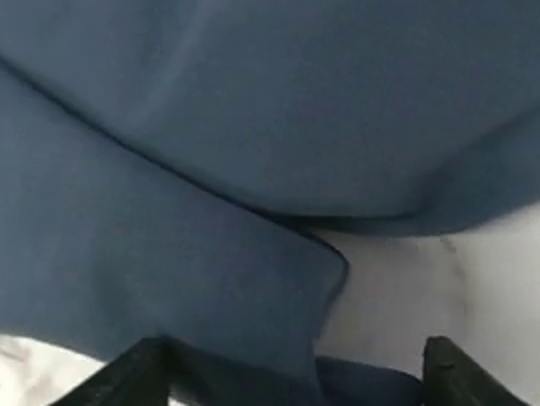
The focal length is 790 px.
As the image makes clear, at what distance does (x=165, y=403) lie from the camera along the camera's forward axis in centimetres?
14.5

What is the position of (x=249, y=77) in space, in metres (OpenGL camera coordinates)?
(-0.004, 0.024, -0.153)

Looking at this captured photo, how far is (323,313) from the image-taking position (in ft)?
0.522

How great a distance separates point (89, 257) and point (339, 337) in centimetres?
6.2

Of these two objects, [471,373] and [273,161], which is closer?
[471,373]

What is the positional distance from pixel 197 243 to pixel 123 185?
0.020 metres

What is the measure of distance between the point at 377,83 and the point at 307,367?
57mm

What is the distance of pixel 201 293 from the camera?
160 millimetres

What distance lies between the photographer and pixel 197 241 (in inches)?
6.34

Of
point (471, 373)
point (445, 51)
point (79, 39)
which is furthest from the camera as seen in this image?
point (79, 39)

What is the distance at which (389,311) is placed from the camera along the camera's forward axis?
0.181 meters

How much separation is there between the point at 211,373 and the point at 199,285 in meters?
0.018

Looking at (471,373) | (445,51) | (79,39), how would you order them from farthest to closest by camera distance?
(79,39) > (445,51) > (471,373)

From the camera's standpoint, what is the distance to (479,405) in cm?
10.2

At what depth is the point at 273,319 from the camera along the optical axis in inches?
6.17

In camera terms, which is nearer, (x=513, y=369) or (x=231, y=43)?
(x=231, y=43)

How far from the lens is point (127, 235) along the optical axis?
0.164 m

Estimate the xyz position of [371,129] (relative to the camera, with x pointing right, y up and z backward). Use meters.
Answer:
(0.020, 0.014, -0.151)

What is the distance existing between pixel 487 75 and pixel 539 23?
0.043 feet

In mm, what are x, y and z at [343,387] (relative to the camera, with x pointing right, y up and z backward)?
(16, -39, -164)

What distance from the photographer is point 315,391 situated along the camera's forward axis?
15.7 cm

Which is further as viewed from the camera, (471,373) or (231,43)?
(231,43)
